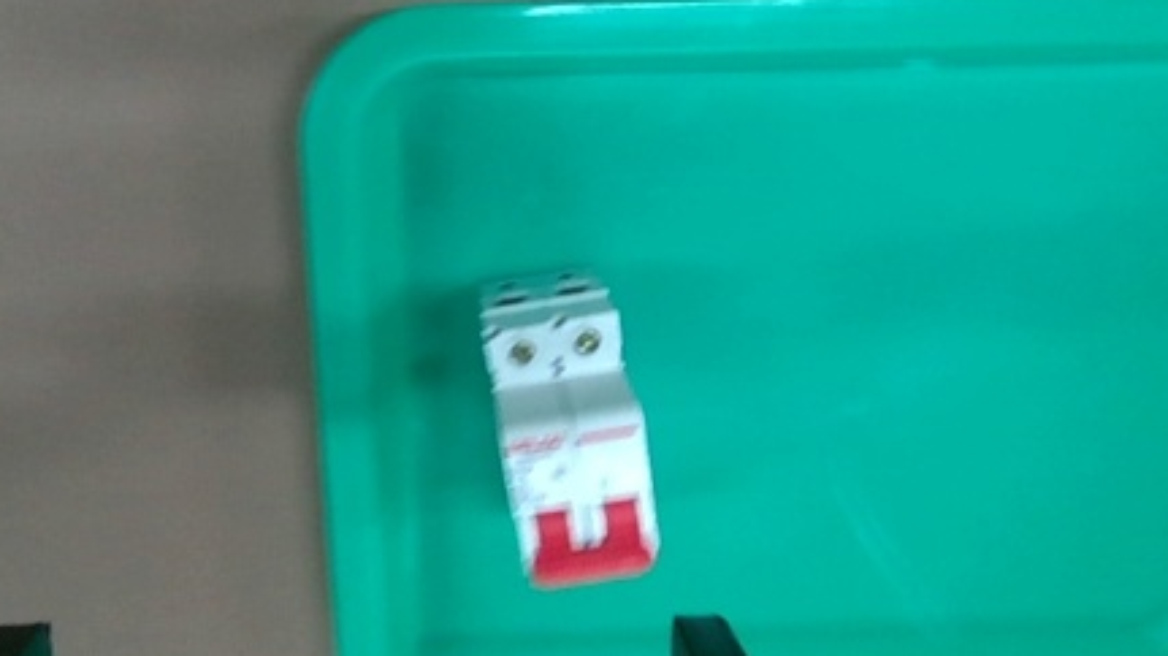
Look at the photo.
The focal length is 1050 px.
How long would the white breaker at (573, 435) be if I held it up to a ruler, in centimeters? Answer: 8.4 cm
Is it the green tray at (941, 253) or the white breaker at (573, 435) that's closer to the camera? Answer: the white breaker
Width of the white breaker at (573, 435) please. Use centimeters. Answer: 3.6 cm
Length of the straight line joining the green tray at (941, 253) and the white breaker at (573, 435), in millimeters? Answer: 137 mm
